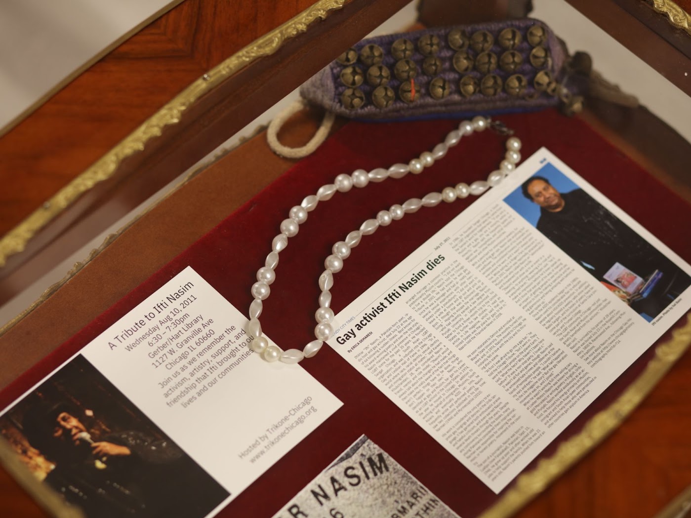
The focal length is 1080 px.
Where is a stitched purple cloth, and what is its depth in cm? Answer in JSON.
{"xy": [455, 101], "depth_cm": 88.4}
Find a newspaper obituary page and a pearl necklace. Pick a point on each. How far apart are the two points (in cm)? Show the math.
Newspaper obituary page: at (515, 316), depth: about 84.3 cm
Pearl necklace: at (363, 230), depth: about 86.0 cm
Gap in the image plane: about 13.7 cm
Depth gap = 86.0 - 84.3 = 1.7 cm
Straight-line distance = sqrt(gap in the image plane^2 + depth gap^2) = sqrt(13.7^2 + 1.7^2) = 13.8 cm
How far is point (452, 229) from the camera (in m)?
0.871
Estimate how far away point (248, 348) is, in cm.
81.6
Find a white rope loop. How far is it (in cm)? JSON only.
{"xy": [310, 143], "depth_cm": 88.4}
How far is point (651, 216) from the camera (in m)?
0.892
